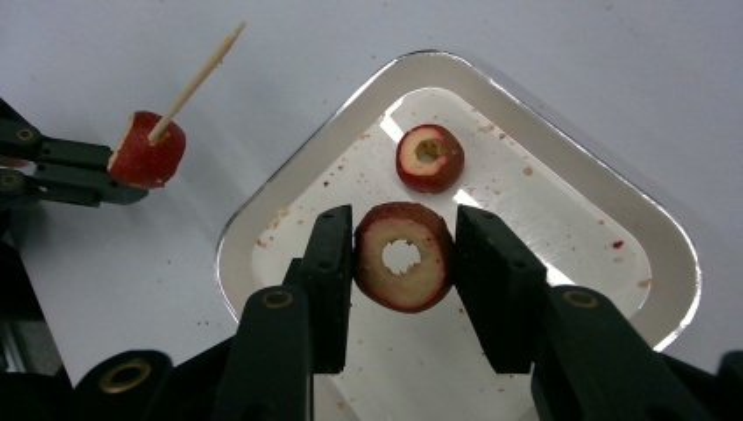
direction to move the white tray at (612, 246) to reach the fruit at (409, 292), left or right: left
versus the fruit at (409, 292), the white tray at (612, 246) in camera depth: farther
